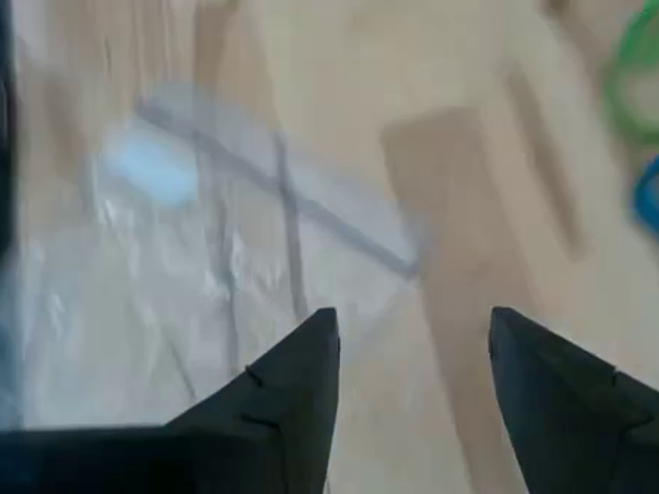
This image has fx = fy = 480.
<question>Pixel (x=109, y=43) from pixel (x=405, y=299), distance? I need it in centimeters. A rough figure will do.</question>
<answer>roughly 21 cm</answer>
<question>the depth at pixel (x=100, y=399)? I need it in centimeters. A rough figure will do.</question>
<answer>roughly 22 cm</answer>
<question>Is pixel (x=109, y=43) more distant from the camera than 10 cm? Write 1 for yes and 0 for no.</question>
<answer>1</answer>
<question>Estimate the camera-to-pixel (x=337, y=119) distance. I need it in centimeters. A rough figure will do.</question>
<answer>roughly 22 cm</answer>
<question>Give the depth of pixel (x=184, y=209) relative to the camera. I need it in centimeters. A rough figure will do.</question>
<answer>roughly 23 cm</answer>
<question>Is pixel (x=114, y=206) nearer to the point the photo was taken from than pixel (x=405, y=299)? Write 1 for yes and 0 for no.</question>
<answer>0</answer>
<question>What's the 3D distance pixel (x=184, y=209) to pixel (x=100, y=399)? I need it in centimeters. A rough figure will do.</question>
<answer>roughly 9 cm</answer>
